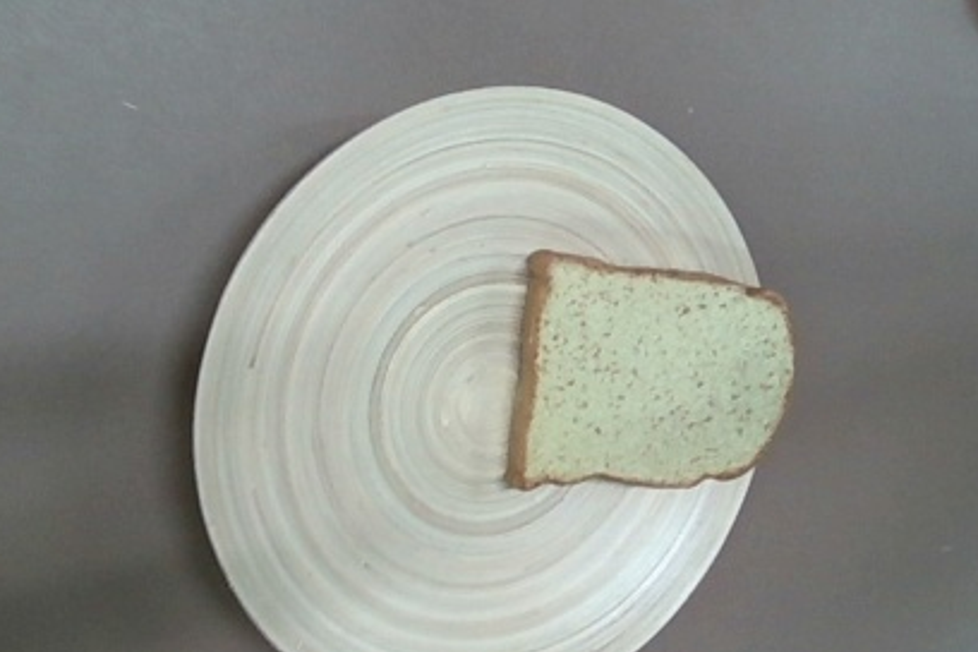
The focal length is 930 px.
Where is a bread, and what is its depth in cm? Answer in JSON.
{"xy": [657, 370], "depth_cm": 45.7}
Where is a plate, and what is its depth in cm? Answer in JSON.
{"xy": [425, 586], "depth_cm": 45.4}
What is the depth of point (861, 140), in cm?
54.0
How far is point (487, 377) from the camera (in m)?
0.456
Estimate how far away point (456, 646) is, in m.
0.460
